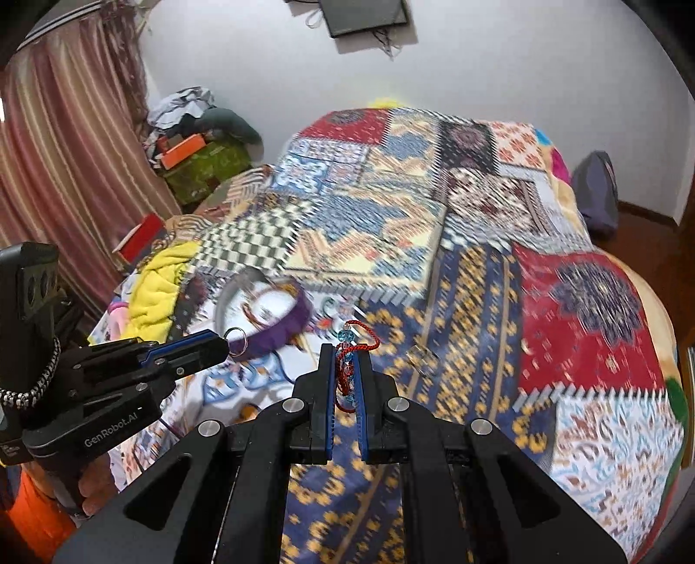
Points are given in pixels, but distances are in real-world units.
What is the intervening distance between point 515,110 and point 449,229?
4.082 feet

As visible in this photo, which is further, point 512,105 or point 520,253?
point 512,105

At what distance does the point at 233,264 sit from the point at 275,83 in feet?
4.735

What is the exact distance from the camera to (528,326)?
18.5 cm

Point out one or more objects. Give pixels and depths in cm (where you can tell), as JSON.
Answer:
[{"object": "patchwork bedspread", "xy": [478, 217], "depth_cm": 39.2}, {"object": "curtain", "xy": [65, 152]}, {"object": "orange box", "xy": [183, 152], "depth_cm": 121.5}]

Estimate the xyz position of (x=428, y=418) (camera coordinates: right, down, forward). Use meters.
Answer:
(0.027, 0.039, 0.070)

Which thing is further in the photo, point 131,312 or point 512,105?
point 512,105

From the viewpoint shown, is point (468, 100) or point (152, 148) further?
point (152, 148)

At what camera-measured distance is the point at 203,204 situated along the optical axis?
1.094 m

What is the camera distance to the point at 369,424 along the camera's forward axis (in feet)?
0.237

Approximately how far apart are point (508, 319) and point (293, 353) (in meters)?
0.198

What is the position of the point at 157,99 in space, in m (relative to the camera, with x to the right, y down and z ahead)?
(-1.438, -1.488, 1.361)

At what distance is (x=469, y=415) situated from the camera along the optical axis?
0.540 ft

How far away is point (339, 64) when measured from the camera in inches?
40.43

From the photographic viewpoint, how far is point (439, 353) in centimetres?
21.1

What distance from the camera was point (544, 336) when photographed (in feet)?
0.541

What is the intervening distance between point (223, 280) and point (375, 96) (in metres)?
1.304

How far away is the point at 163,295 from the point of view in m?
0.480
